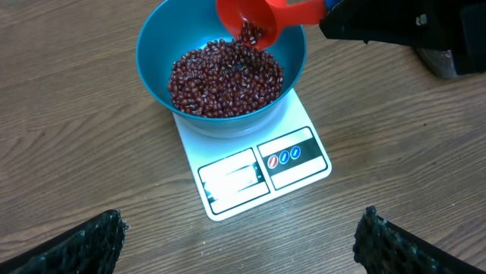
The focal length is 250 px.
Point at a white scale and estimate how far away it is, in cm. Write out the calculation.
Position in the image: (250, 167)
Edges: (192, 169), (314, 127)
Span in pixels = sqrt((314 - 192)^2 + (169 - 127)^2) = 129 px
Actual span: about 15.2 cm
Depth = focal length * actual span / span in pixels = 250 * 15.2 / 129 = 29.5 cm
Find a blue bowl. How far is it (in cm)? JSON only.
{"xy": [183, 25], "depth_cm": 28.9}
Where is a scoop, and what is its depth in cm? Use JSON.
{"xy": [272, 14], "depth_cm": 21.0}
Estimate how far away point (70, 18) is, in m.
0.398
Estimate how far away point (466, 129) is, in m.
0.313
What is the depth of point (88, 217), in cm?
28.6
